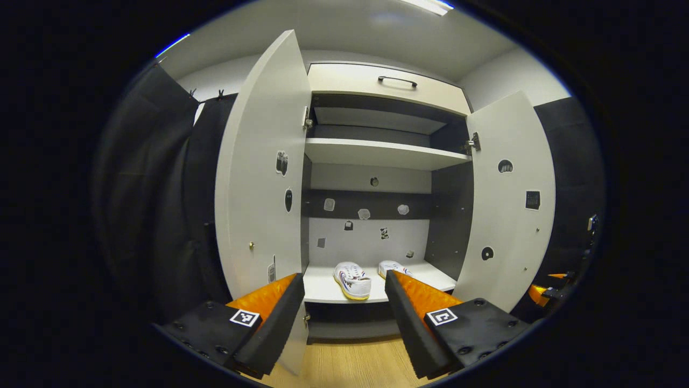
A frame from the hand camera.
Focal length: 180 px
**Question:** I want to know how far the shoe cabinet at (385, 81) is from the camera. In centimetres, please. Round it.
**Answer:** 39 cm

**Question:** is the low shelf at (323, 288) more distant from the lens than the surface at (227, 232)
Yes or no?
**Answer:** yes

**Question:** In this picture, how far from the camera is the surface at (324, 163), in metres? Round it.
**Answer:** 0.66 m

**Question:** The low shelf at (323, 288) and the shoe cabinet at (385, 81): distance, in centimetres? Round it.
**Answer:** 72 cm

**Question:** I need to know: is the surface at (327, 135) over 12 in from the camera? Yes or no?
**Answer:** yes

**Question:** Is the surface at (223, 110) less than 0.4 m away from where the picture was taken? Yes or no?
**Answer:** no

